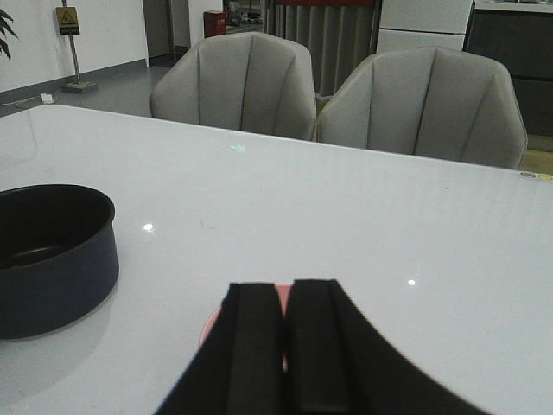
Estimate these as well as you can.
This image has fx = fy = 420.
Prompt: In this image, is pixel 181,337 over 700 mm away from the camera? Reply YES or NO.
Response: NO

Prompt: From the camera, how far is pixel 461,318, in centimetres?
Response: 44.5 cm

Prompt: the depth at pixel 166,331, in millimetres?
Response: 416 mm

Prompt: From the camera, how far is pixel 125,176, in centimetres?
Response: 73.0 cm

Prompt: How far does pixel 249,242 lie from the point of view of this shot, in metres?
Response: 0.558 m

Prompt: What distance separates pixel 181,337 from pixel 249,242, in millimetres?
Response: 175 mm

